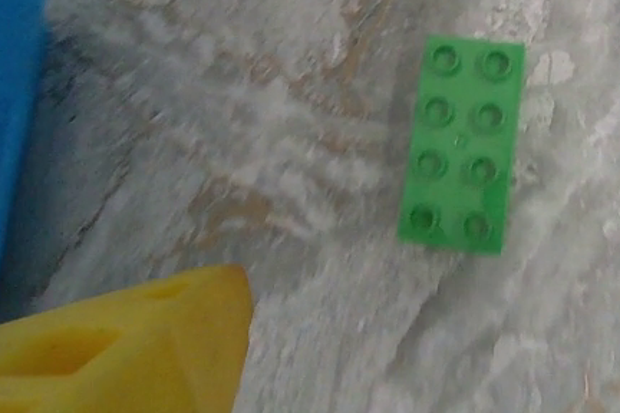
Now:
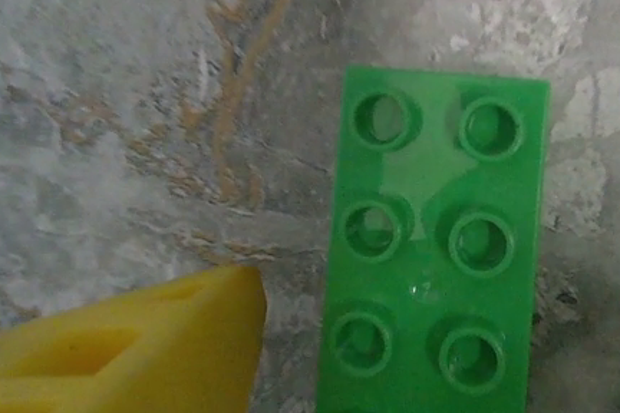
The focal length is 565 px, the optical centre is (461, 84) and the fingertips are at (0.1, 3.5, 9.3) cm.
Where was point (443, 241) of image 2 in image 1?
[470, 119]
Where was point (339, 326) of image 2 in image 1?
[418, 157]
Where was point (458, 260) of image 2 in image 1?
[477, 128]
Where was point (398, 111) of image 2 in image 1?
[452, 56]
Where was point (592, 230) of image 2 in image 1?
[545, 133]
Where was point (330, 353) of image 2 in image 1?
[414, 170]
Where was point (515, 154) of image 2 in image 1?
[508, 75]
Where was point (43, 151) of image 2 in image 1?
[238, 86]
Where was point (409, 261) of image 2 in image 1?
[454, 128]
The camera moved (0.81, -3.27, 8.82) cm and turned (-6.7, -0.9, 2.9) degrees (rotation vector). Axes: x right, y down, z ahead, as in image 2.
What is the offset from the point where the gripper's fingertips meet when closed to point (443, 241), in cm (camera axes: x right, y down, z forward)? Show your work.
Same point in image 1: (470, 119)
Lens distortion: small
Without the rotation = (470, 119) rotated by (6.7, 0.9, -2.9) degrees = (479, 52)
Shift in y = 52 - 241 = -189 px
Pixels from centre = 52 - 84 = -32 px
Depth = (focal length * move down - pixels from centre * move ahead) / shift = (565 * (-3.27) - (-32) * 8.82) / (-189) = (-1847.55 - (-282.24)) / (-189) = -1565.31 / (-189) = 8.3 cm
Right of the camera = (x - centre x) * depth / focal length = (443 - 461) * 8.3 / 565 = -0.3 cm
Down from the camera = (y - centre y) * depth / focal length = (241 - 84) * 8.3 / 565 = 2.3 cm
From the fingertips = (right, down, depth) - fingertips = (-0.3, 2.3, 8.3) - (0.1, 3.5, 9.3) = (-0.4, -1.2, -1.0) cm
Between the fingers? maybe
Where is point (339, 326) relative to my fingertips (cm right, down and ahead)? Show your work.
Same point in image 1: (418, 157)
Lens distortion: small
Without the rotation = (418, 157) rotated by (6.7, 0.9, -2.9) degrees = (429, 92)
Shift in y = 92 - 326 = -234 px
Pixels from centre = 92 - 84 = 8 px
Depth = (focal length * move down - pixels from centre * move ahead) / shift = (565 * (-3.27) - 8 * 8.82) / (-234) = (-1847.55 - 70.56) / (-234) = -1918.11 / (-234) = 8.2 cm
Right of the camera = (x - centre x) * depth / focal length = (339 - 461) * 8.2 / 565 = -1.8 cm
Down from the camera = (y - centre y) * depth / focal length = (326 - 84) * 8.2 / 565 = 3.5 cm
From the fingertips = (right, down, depth) - fingertips = (-1.8, 3.5, 8.2) - (0.1, 3.5, 9.3) = (-1.9, 0.0, -1.1) cm
Between the fingers? yes
